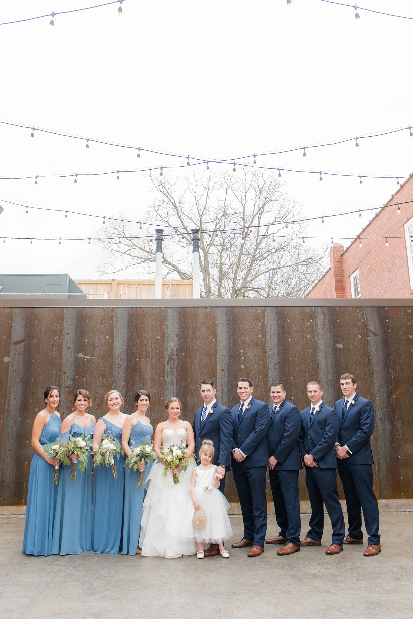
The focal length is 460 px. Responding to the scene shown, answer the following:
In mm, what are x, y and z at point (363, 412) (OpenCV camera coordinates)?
(1635, 1075, 4804)

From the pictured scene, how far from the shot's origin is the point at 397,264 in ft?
47.8

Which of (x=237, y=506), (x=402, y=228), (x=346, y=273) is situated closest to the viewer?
(x=237, y=506)

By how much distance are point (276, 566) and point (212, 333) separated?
10.6ft

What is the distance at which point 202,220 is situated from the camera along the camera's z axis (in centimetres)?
2254

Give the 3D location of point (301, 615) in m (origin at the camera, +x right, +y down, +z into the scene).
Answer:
(0.65, 2.11, 3.16)

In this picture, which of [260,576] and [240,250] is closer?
[260,576]

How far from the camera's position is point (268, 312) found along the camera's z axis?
22.2 ft

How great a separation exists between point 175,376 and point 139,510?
2158 millimetres

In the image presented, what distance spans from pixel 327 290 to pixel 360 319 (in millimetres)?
14461

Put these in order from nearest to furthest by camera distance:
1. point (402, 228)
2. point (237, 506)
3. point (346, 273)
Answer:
point (237, 506), point (402, 228), point (346, 273)

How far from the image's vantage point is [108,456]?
4.62 m

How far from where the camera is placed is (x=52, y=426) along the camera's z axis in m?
4.91

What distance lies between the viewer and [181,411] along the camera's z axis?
6.23m

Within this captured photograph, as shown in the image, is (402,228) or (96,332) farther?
(402,228)

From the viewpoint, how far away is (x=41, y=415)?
4.87 metres

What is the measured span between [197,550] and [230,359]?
267cm

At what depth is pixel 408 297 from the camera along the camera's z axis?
14.4 meters

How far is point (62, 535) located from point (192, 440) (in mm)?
1612

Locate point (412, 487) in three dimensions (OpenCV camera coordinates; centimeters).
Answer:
(283, 245, 635)

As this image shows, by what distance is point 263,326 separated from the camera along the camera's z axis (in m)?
6.70

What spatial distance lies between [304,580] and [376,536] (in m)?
1.13
